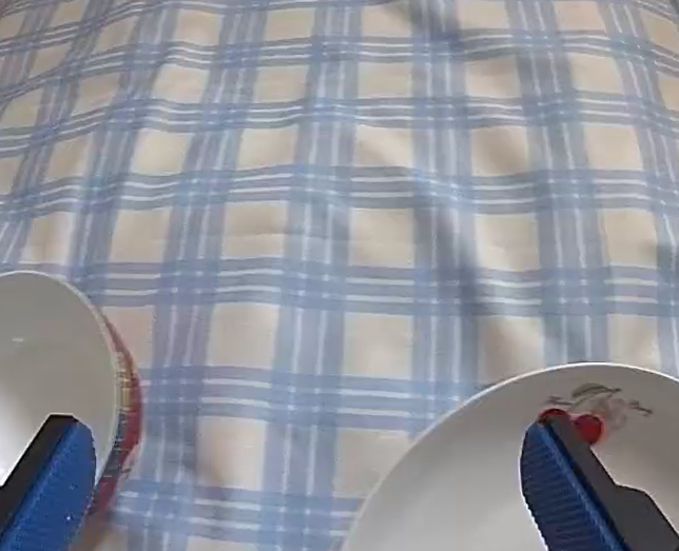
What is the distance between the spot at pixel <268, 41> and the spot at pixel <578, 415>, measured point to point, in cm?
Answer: About 26.9 centimeters.
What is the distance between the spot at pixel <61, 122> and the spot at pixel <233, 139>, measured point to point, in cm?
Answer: About 11.7 centimeters.
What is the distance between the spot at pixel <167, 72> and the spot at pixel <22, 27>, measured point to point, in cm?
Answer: About 16.8 centimeters.
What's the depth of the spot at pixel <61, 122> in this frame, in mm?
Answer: About 356 millimeters.
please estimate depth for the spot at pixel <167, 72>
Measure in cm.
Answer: About 35.5 centimeters.
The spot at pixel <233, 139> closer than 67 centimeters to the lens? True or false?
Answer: True.
